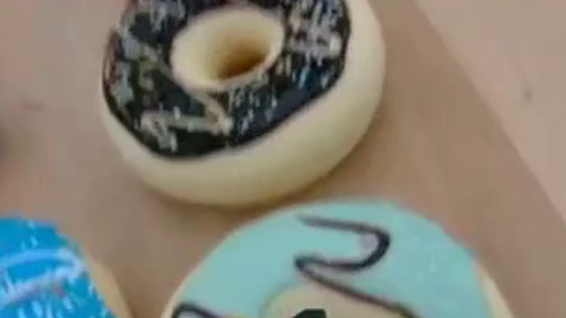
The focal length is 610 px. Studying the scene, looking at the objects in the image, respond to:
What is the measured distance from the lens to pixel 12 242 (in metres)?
0.149

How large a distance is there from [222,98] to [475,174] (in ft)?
0.231

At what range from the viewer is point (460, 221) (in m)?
0.156

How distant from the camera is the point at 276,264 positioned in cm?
13.6

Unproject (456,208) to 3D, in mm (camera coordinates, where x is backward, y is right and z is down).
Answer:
(-158, 47, 13)

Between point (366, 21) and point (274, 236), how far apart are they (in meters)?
0.067

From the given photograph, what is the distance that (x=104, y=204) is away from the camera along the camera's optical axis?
0.628 ft

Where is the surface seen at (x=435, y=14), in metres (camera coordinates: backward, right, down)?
(-0.197, 0.050, -0.047)

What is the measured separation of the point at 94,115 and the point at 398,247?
0.123m

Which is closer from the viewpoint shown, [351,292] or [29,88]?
[351,292]

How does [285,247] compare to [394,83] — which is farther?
[394,83]

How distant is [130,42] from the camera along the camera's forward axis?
181mm

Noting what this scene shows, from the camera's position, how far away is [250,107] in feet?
0.517

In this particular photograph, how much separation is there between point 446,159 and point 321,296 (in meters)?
0.061

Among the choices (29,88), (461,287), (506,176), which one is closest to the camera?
(461,287)

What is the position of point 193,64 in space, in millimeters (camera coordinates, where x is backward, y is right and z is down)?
(-179, -24, -26)

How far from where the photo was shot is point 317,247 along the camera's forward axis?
135mm

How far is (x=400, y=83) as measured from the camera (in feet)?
0.610

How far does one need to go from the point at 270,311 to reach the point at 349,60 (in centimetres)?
6.8

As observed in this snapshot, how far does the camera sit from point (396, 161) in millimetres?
172

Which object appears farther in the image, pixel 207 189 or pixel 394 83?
pixel 394 83

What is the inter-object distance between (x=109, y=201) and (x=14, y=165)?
0.128 feet

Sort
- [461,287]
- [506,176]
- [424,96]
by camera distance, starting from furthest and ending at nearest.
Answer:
[424,96] > [506,176] > [461,287]
